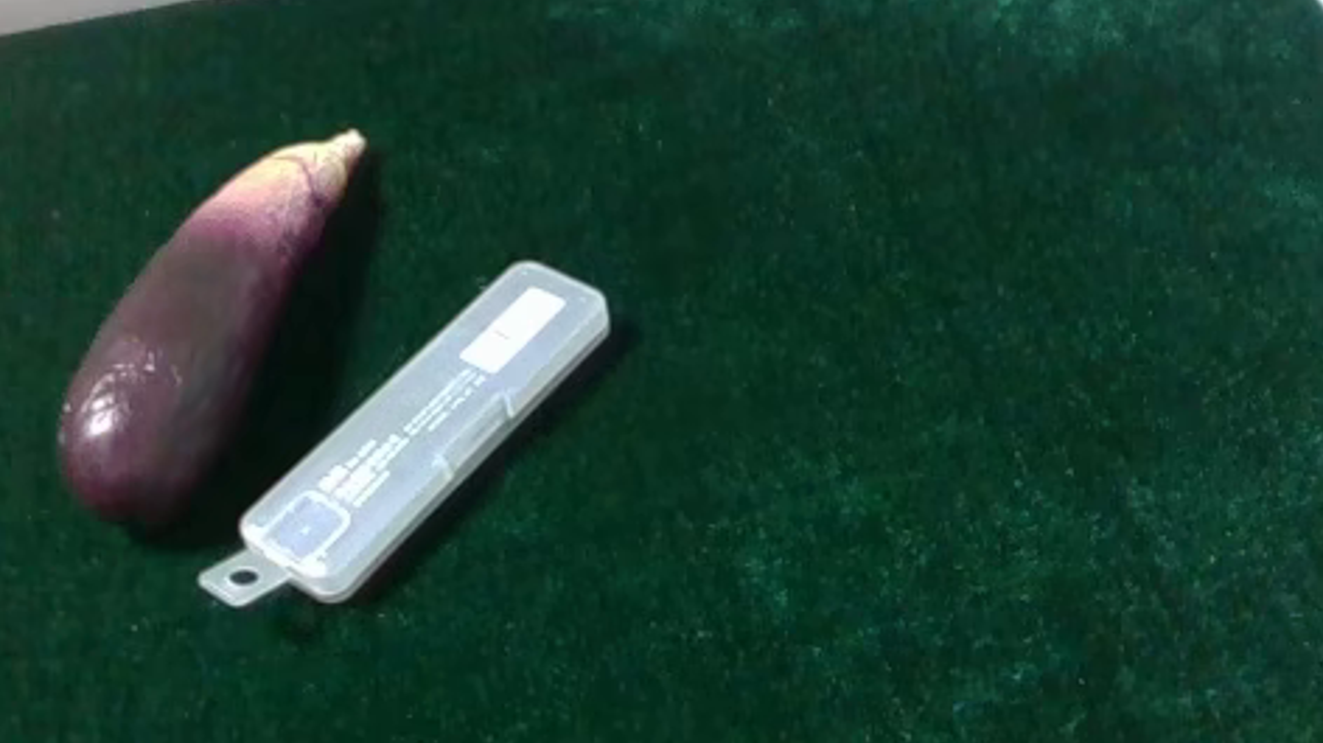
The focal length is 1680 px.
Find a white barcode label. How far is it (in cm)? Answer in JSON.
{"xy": [525, 318], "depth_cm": 50.6}
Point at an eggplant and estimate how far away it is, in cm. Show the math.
Position in the image: (158, 391)
Endpoints: (136, 278), (269, 344)
Size in the image = √((269 - 136)² + (344 - 278)²) = 148 px
Real size ≈ 4.1 cm
Distance = focal length × real size / size in the image = 1680 × 4.1 / 148 = 46.5 cm
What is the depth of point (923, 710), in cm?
42.7
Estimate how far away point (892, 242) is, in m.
0.54
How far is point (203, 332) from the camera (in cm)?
48.1
